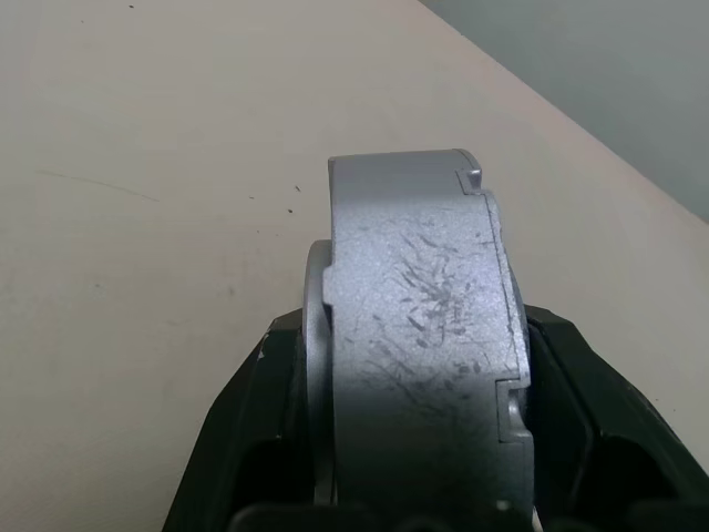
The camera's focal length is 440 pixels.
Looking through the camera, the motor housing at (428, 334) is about 6.8 cm away.
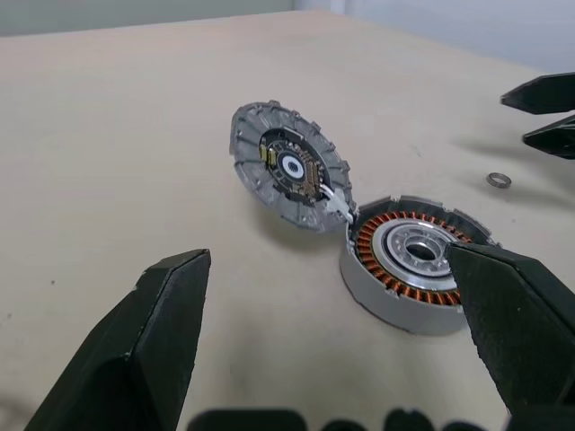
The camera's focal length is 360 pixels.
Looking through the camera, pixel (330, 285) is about 19.7 cm away.
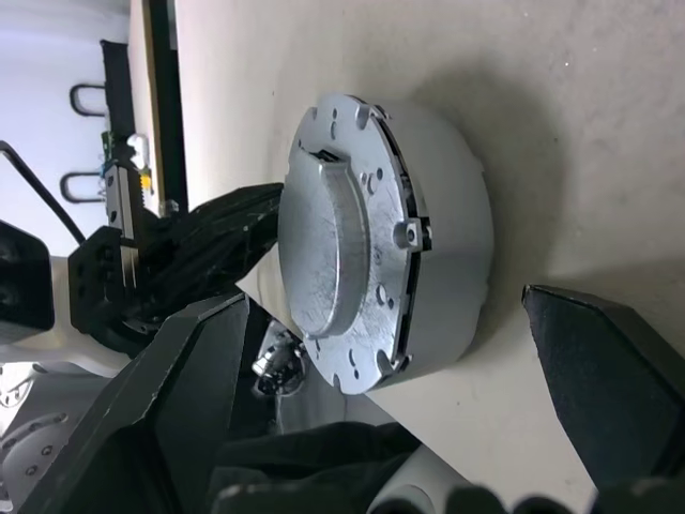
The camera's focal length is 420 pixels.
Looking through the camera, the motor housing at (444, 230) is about 9.2 cm away.
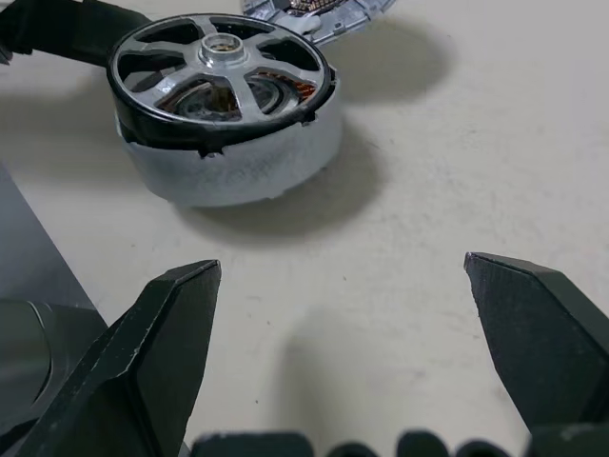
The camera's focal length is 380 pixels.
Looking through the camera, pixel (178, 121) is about 11.8 cm away.
